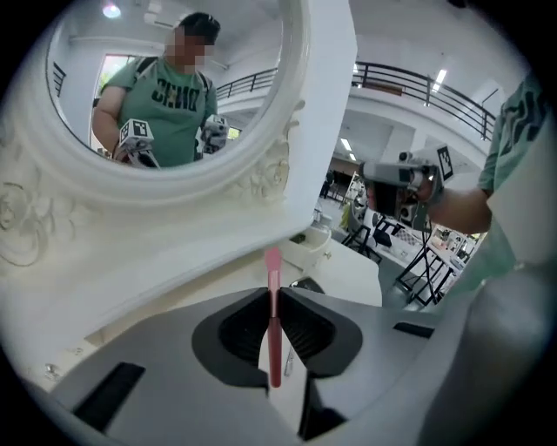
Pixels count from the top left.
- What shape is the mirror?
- Round or oval
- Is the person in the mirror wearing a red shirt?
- No, the person's shirt is green.
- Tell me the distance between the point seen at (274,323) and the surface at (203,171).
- about 0.242 metres
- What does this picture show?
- A gripper holds a thin pink item in front of a white vanity with a mirror, in which a person holding handheld devices is reflected.
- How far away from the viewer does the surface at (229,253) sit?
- about 0.205 metres
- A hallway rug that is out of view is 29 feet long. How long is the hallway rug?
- 29 feet
